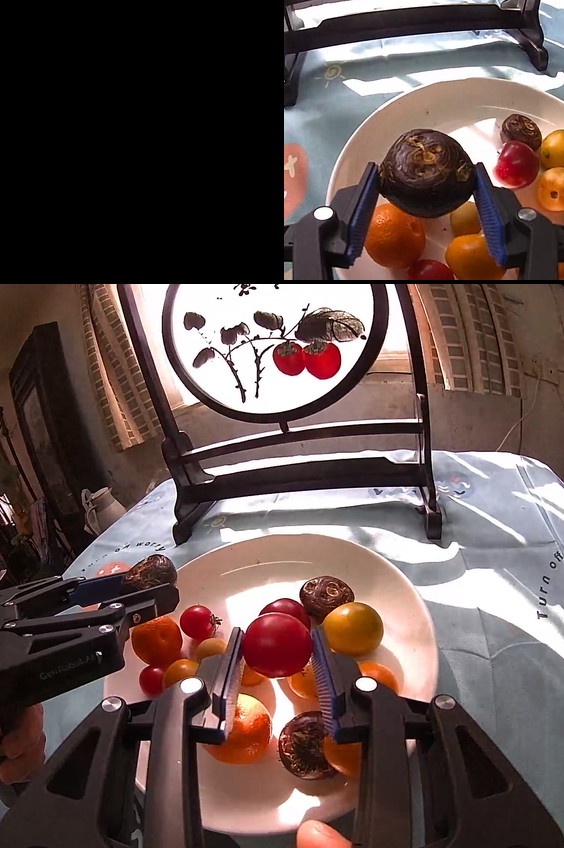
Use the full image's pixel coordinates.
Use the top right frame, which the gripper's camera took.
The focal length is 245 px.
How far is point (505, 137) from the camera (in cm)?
20.9
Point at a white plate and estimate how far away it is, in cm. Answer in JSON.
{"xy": [453, 99], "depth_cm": 24.7}
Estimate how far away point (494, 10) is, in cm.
32.7
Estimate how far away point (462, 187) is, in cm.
10.4
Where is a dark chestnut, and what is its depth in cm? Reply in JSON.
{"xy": [427, 173], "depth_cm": 10.3}
